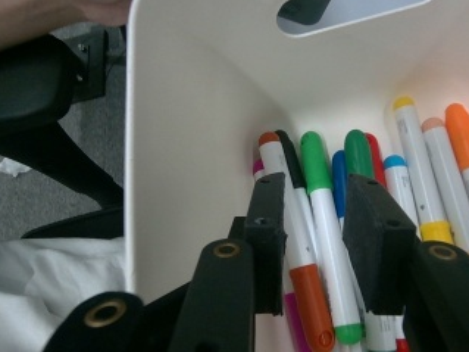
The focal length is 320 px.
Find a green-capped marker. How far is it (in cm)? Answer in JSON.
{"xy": [357, 156], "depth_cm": 19.6}
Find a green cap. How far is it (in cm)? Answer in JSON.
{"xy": [312, 150], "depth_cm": 20.7}
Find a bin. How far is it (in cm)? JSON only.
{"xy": [230, 80], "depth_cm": 16.2}
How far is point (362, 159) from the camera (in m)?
0.195
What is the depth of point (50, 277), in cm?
31.3
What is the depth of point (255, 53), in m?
0.164
